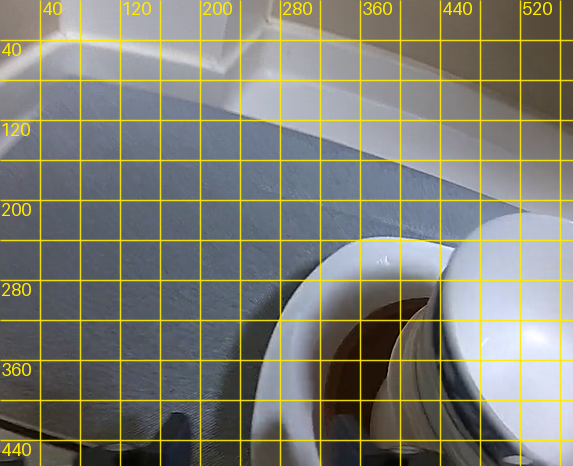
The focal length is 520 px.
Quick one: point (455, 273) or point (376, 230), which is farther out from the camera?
point (376, 230)
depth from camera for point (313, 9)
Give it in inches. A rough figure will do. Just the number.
20
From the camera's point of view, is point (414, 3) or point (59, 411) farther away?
point (414, 3)
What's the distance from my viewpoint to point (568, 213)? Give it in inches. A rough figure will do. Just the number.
18
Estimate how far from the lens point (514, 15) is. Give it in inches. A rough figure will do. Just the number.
18
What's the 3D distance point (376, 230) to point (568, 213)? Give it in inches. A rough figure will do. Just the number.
10
